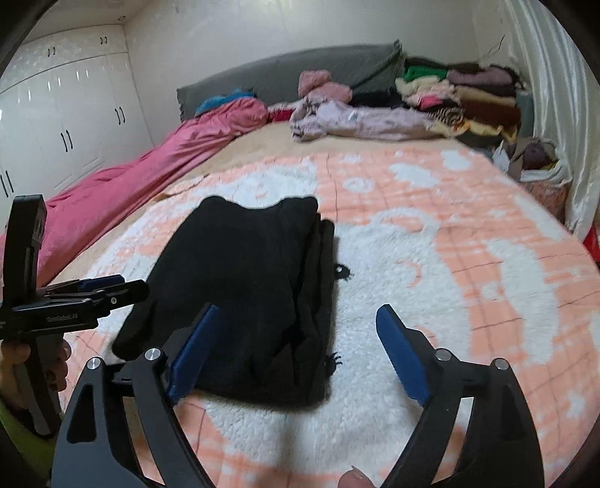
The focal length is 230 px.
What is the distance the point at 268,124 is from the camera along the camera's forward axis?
151.4cm

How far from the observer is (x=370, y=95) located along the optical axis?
142.5 centimetres

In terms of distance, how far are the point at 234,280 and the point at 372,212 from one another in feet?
0.761

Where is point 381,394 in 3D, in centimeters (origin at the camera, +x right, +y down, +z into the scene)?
(6.0, 10.6, 13.3)

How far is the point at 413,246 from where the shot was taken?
25.0cm

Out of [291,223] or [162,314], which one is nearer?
[162,314]

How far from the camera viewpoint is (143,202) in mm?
681

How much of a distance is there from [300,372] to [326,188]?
34.7 cm

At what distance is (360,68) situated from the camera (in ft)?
4.663

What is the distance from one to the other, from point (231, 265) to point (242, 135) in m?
1.376

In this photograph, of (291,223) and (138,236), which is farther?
(138,236)

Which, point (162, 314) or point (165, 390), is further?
point (162, 314)

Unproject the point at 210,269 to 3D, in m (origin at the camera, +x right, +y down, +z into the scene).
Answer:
(-0.080, 0.020, 0.198)

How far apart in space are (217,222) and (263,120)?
1.535 meters

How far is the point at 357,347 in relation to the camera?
0.170 m

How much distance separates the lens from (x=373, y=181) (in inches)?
16.37

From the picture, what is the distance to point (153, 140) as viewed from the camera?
7.669 ft
